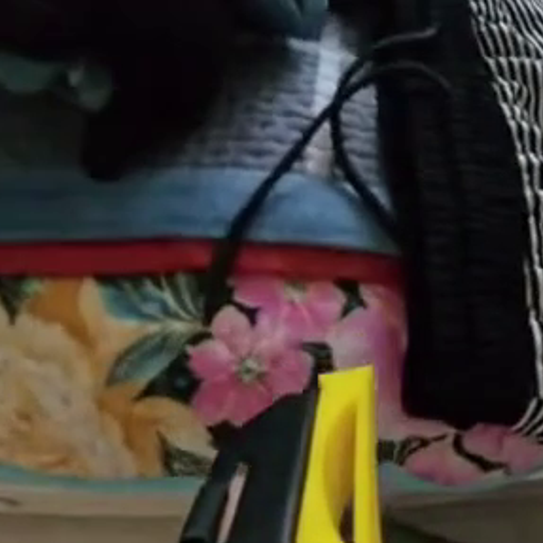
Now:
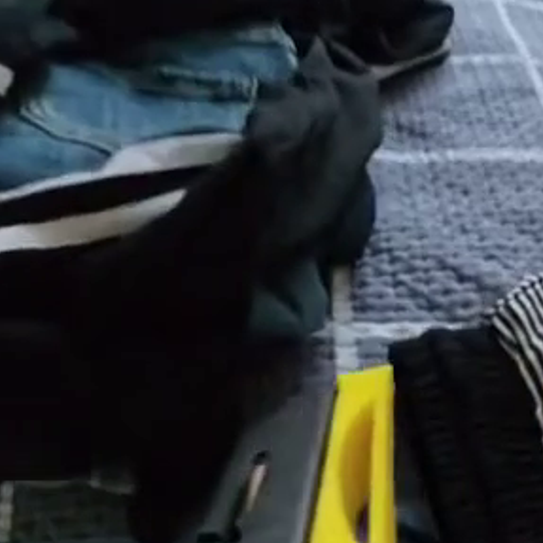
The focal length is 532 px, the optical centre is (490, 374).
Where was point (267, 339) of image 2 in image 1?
[265, 19]
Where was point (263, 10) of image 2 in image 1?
out of view
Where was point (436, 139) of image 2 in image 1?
out of view
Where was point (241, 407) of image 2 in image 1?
[221, 76]
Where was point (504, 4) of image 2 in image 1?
out of view
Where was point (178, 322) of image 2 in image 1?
out of view
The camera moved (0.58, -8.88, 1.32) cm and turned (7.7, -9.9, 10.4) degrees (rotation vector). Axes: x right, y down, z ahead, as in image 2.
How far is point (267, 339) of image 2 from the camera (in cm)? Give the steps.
Same point in image 1: (265, 19)
Lens distortion: too large to triangulate
Depth: about 19.5 cm
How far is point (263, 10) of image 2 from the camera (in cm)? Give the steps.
Same point in image 1: out of view, so can't triangulate
Depth: about 27.7 cm
